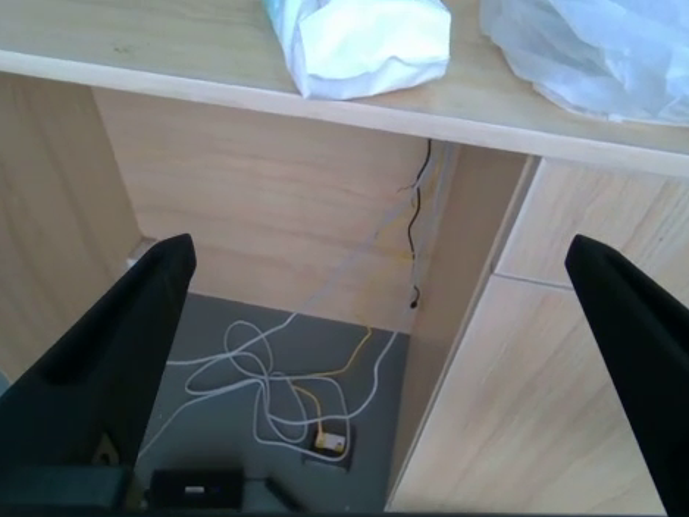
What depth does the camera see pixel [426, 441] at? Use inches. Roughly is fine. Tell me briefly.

About 27 inches.

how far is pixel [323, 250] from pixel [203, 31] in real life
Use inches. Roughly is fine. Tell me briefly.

About 28 inches apart.

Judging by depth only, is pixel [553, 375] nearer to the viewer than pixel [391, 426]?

yep

